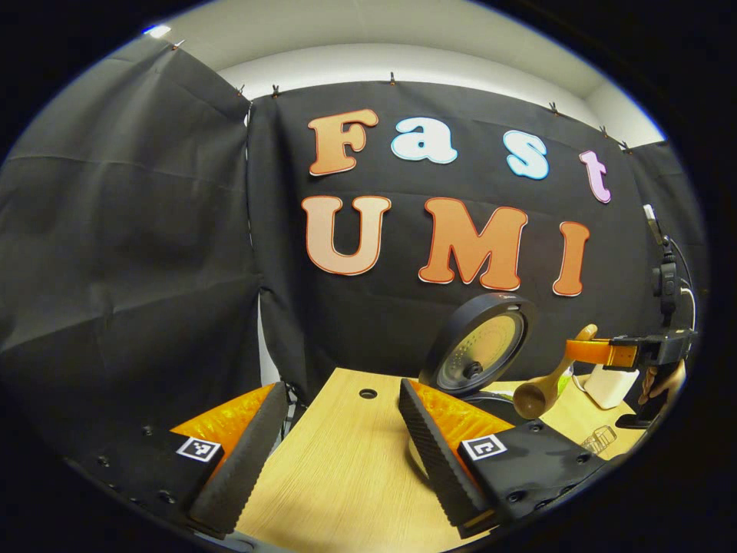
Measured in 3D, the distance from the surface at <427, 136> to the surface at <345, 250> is 23.0 inches.
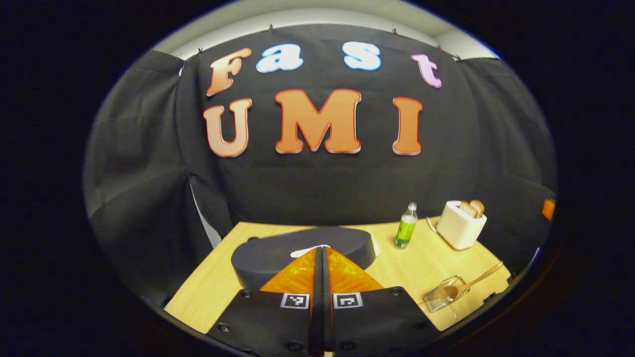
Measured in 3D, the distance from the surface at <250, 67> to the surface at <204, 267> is 40.6 inches.
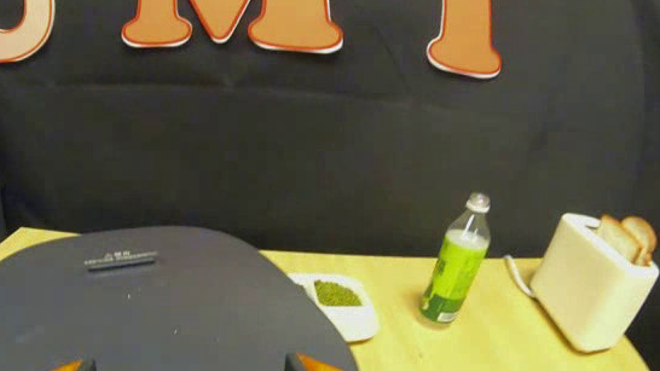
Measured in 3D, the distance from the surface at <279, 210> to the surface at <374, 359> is 14.5 inches.
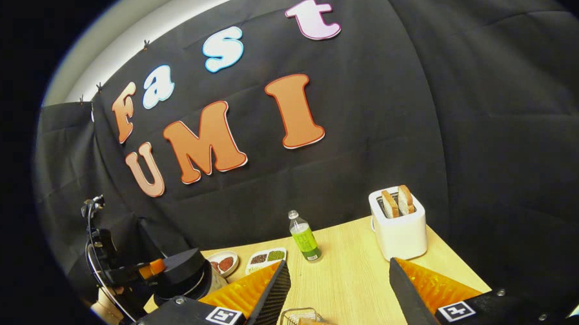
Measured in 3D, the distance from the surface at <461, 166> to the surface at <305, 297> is 29.6 inches.
